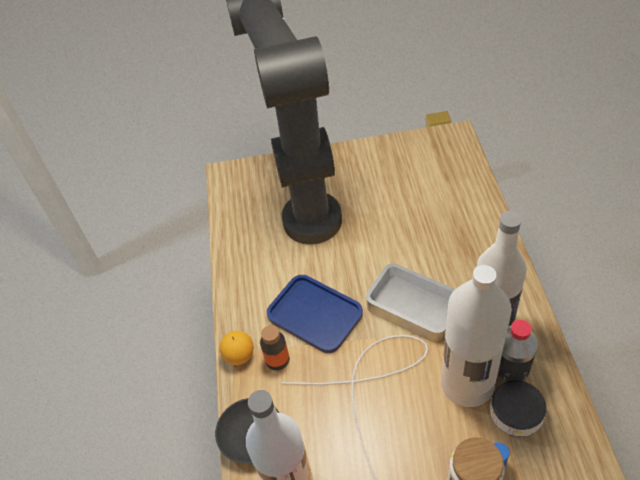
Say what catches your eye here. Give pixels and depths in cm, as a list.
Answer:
- can (518, 408): 108.0 cm

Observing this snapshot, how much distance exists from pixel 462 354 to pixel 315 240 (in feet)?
1.478

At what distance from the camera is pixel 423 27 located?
3.367 meters

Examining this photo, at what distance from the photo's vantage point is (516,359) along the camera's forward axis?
3.517 ft

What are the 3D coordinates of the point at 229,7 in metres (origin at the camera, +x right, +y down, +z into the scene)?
(-0.173, -0.445, 1.307)

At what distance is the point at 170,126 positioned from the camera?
306.9 centimetres

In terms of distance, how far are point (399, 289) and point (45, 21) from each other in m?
3.212

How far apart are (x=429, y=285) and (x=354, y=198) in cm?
28.4

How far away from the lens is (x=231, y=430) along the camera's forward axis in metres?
1.133

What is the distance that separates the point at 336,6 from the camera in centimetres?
355.4

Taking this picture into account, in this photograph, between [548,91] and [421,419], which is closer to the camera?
[421,419]

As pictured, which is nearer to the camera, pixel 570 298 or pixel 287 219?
pixel 287 219

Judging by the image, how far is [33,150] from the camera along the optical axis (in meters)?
2.122

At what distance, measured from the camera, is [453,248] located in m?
1.338

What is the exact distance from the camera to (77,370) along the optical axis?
2310 millimetres

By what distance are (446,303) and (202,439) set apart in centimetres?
115.9

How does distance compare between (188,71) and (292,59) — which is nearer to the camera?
(292,59)

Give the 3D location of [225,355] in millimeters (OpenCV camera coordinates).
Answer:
(-164, 200, 1184)
